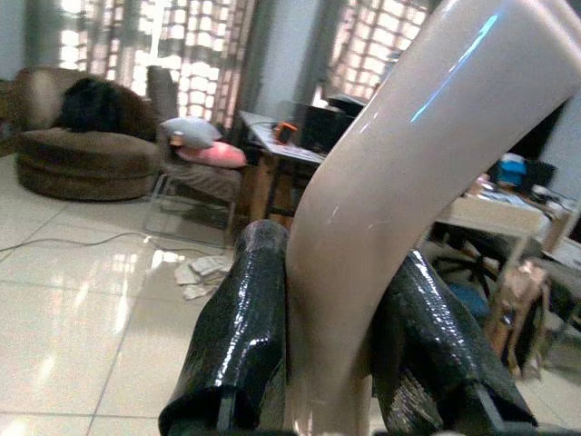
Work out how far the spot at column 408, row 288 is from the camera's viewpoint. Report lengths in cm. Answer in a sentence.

The z-distance from the camera to the spot at column 408, row 288 is 6.6 cm.

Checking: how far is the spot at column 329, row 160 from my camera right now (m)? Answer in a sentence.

From the viewpoint of this photo, the spot at column 329, row 160 is 0.069 m away.

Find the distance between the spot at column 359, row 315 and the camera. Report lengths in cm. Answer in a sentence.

From the viewpoint of this photo, the spot at column 359, row 315 is 6.7 cm away.

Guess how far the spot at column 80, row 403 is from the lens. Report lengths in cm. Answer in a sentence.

The camera is separated from the spot at column 80, row 403 by 92.6 cm.

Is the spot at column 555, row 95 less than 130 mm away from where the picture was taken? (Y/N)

Y

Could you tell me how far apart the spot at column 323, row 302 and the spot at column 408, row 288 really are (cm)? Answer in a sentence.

A string stretched from the spot at column 323, row 302 to the spot at column 408, row 288 would measure 1.6 cm.

